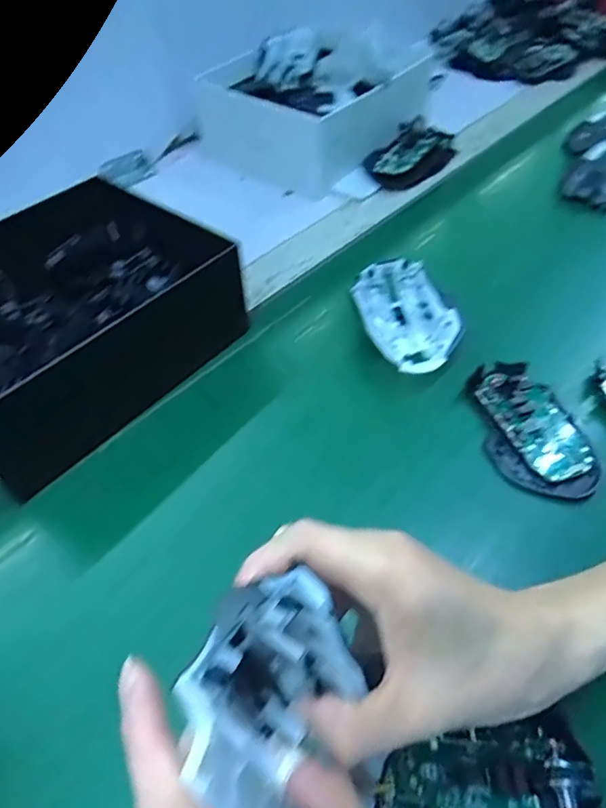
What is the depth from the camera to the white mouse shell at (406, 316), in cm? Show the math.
Edge pixels: (369, 265), (443, 365)
Actual span parallel to the image plane ≈ 10.5 cm
Span in the image = √((443 - 369)² + (365 - 265)²) = 124 px
Focal length ≈ 530 px
Distance = focal length × actual span / span in the image = 530 × 10.5 / 124 = 44.9 cm
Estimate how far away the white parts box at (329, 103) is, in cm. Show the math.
Edge pixels: (195, 95), (428, 95)
Actual span parallel to the image plane ≈ 29.7 cm
Span in the image = 428 - 195 = 233 px
Distance = focal length × actual span / span in the image = 530 × 29.7 / 233 = 67.6 cm
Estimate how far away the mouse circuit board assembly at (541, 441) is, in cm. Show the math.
Edge pixels: (477, 367), (581, 501)
Actual span parallel to the image plane ≈ 12.4 cm
Span in the image = √((581 - 477)² + (501 - 367)²) = 170 px
Distance = focal length × actual span / span in the image = 530 × 12.4 / 170 = 38.7 cm
